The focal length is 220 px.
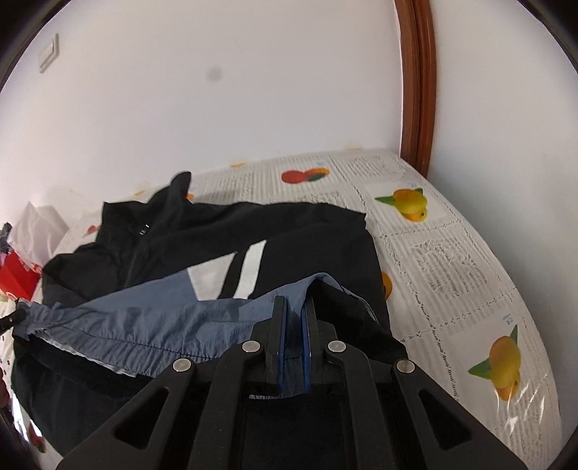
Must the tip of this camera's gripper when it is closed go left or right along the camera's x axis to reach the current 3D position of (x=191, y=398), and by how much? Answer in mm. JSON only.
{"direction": "left", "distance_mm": 34}

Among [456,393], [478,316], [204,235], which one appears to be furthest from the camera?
[204,235]

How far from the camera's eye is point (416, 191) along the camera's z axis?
296 millimetres

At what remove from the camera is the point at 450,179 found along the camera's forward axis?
1.152ft

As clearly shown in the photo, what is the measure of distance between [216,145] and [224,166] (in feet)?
0.16

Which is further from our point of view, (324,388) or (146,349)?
(146,349)

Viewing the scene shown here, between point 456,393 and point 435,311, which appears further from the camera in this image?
point 435,311

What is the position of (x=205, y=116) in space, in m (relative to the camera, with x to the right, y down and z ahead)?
(-0.158, -0.226, 0.332)

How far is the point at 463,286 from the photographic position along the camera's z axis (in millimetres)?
177

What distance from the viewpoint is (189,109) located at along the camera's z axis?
31.4cm

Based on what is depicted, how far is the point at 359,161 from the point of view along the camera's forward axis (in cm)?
38.1

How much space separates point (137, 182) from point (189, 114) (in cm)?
19.1

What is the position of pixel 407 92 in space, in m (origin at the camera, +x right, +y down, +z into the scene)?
(0.227, -0.296, 0.325)

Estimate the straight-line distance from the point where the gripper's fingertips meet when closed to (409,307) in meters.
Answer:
0.12

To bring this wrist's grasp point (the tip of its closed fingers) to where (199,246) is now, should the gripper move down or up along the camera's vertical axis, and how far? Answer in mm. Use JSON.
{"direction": "up", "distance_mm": 31}

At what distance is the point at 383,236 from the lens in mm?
240

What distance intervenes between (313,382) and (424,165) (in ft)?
1.58

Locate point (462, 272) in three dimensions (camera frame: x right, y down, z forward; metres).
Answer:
(0.183, 0.032, 0.188)

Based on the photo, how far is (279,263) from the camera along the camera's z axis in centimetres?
22.1

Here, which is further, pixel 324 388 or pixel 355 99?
pixel 355 99

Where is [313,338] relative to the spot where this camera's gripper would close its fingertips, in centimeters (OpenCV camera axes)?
(0.7, 0.2, -4.7)

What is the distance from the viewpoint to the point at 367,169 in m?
0.36

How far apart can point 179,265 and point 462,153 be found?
49.0 cm

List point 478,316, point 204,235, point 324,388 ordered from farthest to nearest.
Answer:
point 204,235, point 478,316, point 324,388

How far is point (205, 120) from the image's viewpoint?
1.105ft

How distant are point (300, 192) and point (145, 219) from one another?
0.27 metres

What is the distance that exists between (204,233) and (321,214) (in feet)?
0.48
